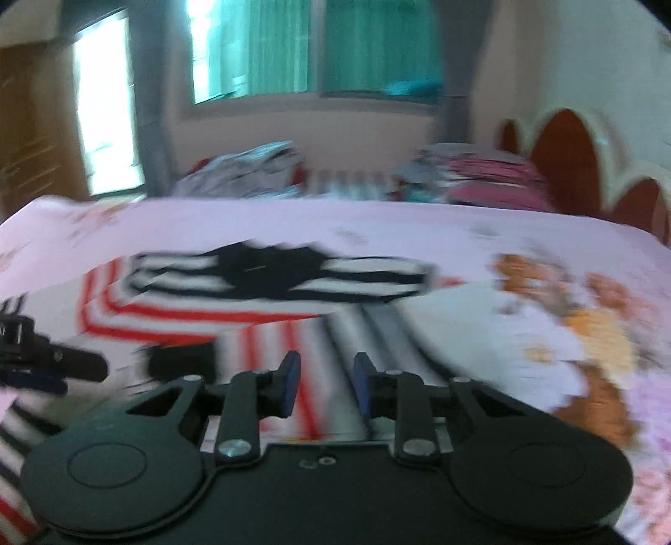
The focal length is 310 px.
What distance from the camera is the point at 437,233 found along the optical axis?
18.78 inches

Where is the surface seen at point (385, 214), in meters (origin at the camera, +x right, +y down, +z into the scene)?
(0.090, -0.125, 0.532)

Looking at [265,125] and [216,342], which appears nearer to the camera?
[216,342]

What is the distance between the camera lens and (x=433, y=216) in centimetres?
52.9

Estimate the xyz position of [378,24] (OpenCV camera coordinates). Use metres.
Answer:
(0.282, -1.677, 1.463)

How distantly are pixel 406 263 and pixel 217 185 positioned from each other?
112.6cm

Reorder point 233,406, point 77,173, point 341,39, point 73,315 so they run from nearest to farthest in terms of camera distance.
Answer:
point 233,406, point 73,315, point 341,39, point 77,173

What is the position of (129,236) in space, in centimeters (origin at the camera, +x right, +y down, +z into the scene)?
(-36.0, -8.7, 45.8)

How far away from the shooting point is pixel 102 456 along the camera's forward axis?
4.3 centimetres

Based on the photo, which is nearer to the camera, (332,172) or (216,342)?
(216,342)

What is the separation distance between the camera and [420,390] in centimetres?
8.4

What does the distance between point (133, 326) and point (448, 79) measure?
1901mm

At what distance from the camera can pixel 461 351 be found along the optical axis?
10.76 inches

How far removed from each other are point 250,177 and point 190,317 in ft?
3.860

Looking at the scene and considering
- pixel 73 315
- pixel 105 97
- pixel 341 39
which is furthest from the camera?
pixel 105 97

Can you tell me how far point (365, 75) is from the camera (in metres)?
1.681

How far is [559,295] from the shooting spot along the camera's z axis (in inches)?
13.66

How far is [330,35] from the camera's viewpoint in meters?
1.460

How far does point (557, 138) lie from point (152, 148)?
2.253m

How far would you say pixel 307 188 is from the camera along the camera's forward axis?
58.44 inches

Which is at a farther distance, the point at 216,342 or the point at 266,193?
the point at 266,193

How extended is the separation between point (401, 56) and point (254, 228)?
6.194 ft

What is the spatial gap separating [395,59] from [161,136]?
1.589 m
